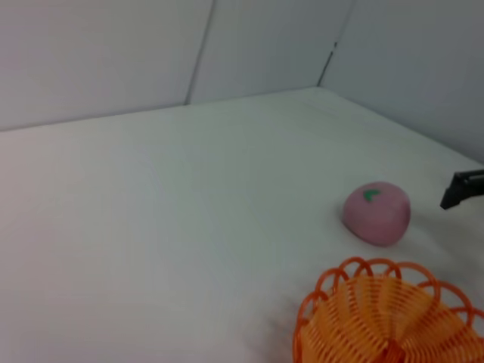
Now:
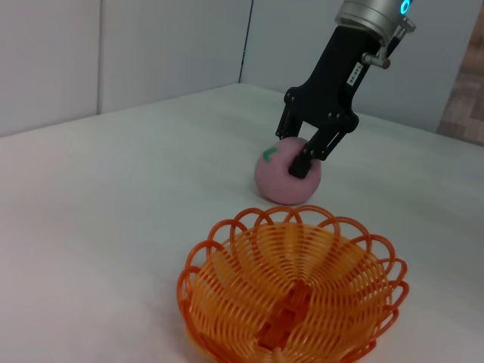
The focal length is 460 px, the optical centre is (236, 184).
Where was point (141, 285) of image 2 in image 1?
[238, 315]
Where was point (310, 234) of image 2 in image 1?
[407, 292]
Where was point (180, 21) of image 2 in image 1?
[281, 21]
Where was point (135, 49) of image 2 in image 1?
[234, 45]
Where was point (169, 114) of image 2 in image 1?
[253, 114]
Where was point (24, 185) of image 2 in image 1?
[124, 179]
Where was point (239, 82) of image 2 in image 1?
[318, 85]
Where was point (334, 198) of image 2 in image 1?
[418, 242]
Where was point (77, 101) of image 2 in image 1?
[172, 91]
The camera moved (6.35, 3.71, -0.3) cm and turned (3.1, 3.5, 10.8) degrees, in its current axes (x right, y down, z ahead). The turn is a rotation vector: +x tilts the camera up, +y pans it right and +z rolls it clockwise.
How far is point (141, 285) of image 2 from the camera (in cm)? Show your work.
In image 1: (238, 315)
Lens distortion: small
With the camera's turn undone = (238, 315) rotated by (-3.1, -3.5, -10.8) degrees = (237, 342)
Parallax in x = 237 - 141 = 96 px
Pixels from centre = 237 - 236 = 1 px
Depth = (focal length · move right - pixels from centre · move ahead) / parallax = (460 · 6.35 - 1 · (-0.3)) / 96 = (2921 - (-0.3)) / 96 = 2921.3 / 96 = 30.4 cm
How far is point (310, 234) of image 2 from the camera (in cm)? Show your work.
In image 1: (407, 292)
Lens distortion: small
With the camera's turn undone = (407, 292) rotated by (-3.1, -3.5, -10.8) degrees = (397, 285)
Parallax in x = 397 - 310 = 87 px
Pixels from centre = 397 - 236 = 161 px
Depth = (focal length · move right - pixels from centre · move ahead) / parallax = (460 · 6.35 - 161 · (-0.3)) / 87 = (2921 - (-48.3)) / 87 = 2969.3 / 87 = 34.1 cm
